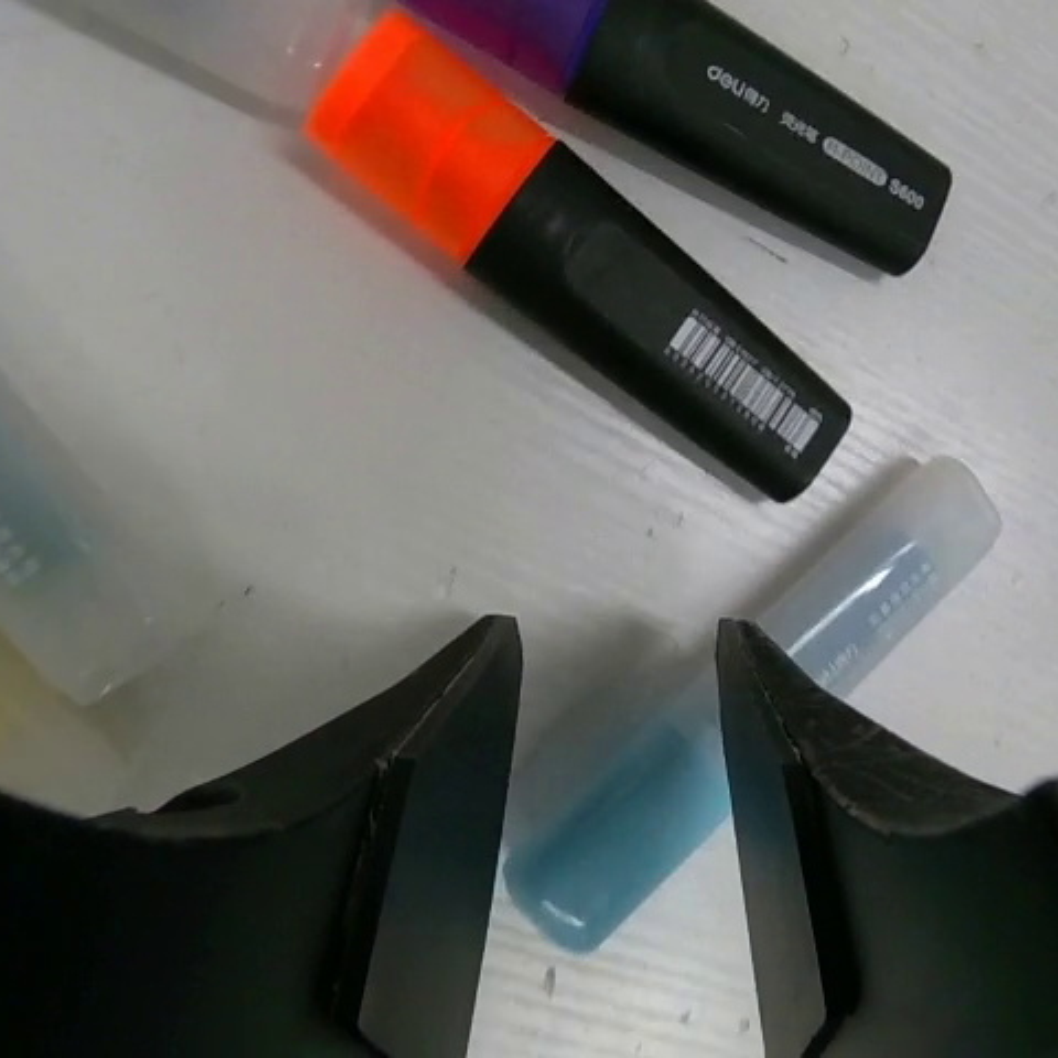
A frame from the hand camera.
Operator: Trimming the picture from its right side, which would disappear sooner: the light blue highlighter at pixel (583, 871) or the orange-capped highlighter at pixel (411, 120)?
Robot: the light blue highlighter
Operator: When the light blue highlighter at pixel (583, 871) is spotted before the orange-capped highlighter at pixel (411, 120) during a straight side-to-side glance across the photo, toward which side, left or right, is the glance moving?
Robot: left
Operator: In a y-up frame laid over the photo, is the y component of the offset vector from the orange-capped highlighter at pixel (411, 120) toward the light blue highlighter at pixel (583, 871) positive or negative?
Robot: negative
